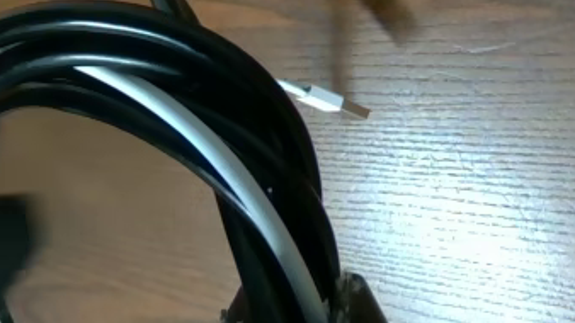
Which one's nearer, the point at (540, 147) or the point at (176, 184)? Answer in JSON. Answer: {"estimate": "point at (540, 147)"}
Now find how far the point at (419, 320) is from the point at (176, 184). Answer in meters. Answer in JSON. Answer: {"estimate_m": 0.153}
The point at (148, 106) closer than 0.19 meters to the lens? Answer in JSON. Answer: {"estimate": true}
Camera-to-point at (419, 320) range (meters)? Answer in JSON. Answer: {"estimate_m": 0.286}
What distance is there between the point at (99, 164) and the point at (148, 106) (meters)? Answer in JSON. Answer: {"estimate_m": 0.272}
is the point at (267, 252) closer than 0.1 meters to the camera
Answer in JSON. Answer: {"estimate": true}
